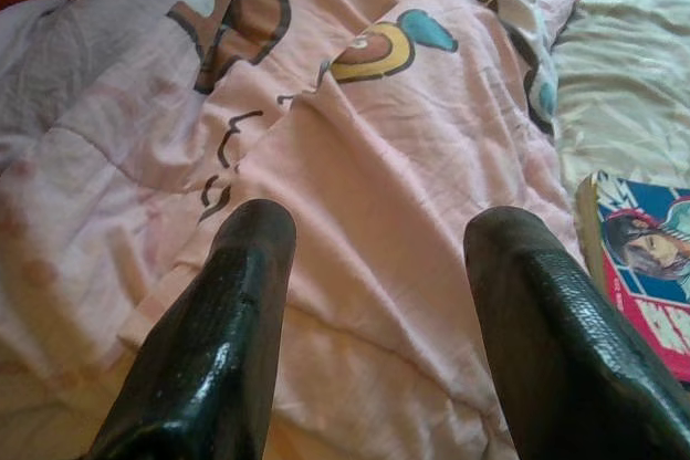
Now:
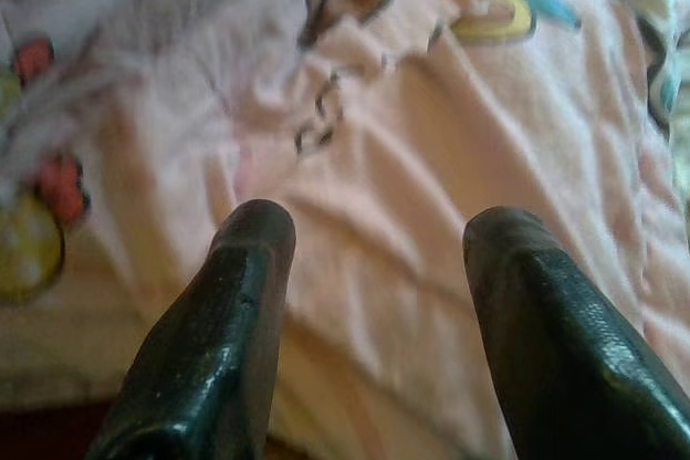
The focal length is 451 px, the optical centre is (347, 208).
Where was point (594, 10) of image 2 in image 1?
[469, 27]
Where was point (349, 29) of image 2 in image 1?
[244, 71]
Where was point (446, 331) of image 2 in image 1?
[360, 368]
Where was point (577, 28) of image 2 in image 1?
[455, 47]
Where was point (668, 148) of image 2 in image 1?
[553, 146]
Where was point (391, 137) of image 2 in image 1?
[288, 187]
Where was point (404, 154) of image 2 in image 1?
[300, 203]
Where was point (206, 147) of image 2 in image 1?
[109, 221]
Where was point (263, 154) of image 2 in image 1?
[169, 217]
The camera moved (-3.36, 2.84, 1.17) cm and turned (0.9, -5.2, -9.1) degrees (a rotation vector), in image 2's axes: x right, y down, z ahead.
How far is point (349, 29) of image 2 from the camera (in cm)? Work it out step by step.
Match in image 1: (244, 71)
Lens distortion: small
Without the rotation = (244, 71) rotated by (-0.9, 5.2, 9.1) degrees = (308, 69)
Parallax in x = 308 − 349 = -41 px
Pixels from centre = 308 − 347 = -39 px
Depth = (focal length × move right − pixels from centre × move ahead) / parallax = (451 × (-3.36) − (-39) × 1.17) / (-41) = (-1515.36 − (-45.63)) / (-41) = -1469.73 / (-41) = 35.8 cm
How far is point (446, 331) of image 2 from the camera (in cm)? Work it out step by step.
Match in image 1: (360, 368)
Lens distortion: small
Without the rotation = (360, 368) rotated by (-0.9, 5.2, 9.1) degrees = (375, 380)
Parallax in x = 375 − 446 = -71 px
Pixels from centre = 375 − 347 = 28 px
Depth = (focal length × move right − pixels from centre × move ahead) / parallax = (451 × (-3.36) − 28 × 1.17) / (-71) = (-1515.36 − 32.76) / (-71) = -1548.12 / (-71) = 21.8 cm
